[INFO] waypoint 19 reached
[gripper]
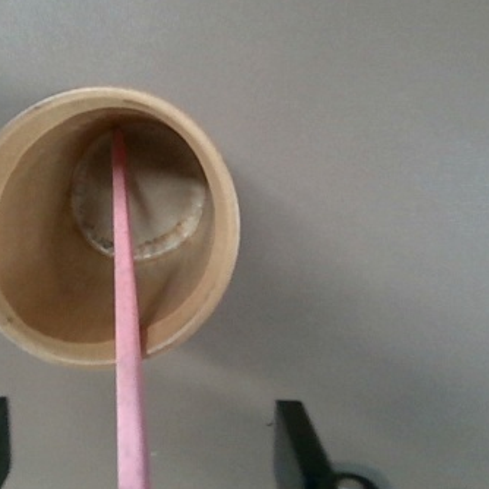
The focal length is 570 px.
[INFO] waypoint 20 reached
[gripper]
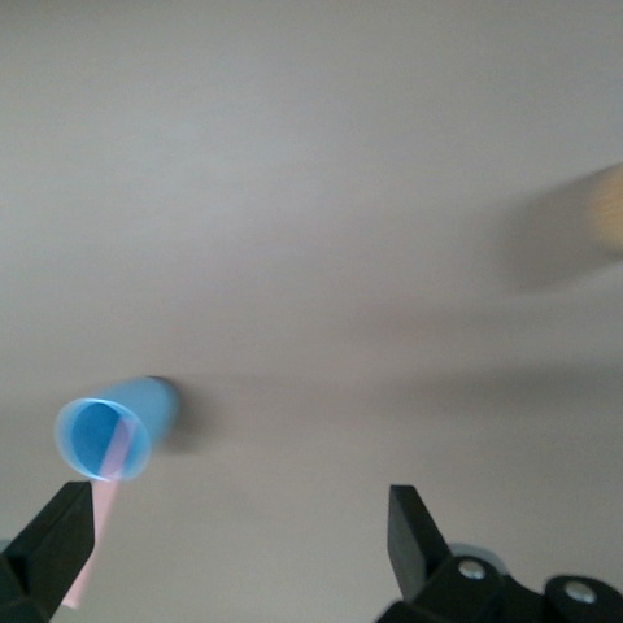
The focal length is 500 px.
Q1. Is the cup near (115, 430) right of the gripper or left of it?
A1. left

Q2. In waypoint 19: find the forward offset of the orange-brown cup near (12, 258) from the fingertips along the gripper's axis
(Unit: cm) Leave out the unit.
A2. 2.6

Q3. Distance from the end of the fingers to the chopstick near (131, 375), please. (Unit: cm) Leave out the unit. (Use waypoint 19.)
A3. 2.0

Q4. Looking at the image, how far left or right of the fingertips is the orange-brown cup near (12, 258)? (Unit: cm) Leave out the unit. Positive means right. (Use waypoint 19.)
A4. -4.5

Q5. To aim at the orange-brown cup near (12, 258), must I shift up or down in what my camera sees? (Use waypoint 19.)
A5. up

